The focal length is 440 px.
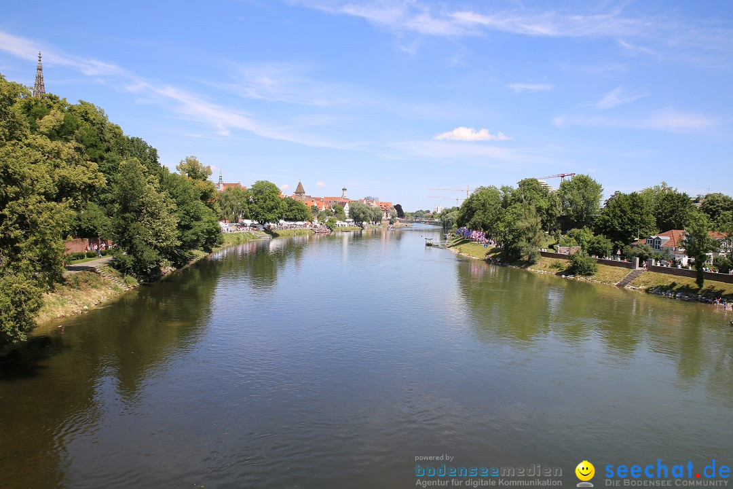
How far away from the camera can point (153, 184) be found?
47.2 m

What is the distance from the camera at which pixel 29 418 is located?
55.4 ft

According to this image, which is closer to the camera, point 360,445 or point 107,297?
point 360,445

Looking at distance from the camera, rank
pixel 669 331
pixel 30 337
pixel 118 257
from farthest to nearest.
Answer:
pixel 118 257 → pixel 669 331 → pixel 30 337

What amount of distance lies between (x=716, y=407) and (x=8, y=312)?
3117cm

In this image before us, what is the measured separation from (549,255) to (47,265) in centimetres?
6287

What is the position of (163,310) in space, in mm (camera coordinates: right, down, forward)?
(-15843, 5122, 34469)

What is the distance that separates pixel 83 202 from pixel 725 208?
282 feet

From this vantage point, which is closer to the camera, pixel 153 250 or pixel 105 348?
pixel 105 348

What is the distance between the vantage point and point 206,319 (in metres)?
32.2

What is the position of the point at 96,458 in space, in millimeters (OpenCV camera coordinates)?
(-9046, 7139, 14742)

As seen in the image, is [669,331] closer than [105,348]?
No

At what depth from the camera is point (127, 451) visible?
15148 millimetres

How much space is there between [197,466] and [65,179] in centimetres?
2034

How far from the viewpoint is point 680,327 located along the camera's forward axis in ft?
108

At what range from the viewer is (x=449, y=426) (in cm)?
1742

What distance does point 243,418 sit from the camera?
57.5ft

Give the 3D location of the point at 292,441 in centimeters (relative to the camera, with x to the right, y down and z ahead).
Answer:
(-271, 718, 1605)

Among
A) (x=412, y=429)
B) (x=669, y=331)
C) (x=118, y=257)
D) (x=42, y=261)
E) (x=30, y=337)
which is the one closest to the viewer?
(x=412, y=429)

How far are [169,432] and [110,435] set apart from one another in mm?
2025

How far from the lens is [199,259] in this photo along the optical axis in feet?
222

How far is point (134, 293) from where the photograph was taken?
4000 cm

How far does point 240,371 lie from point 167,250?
104ft
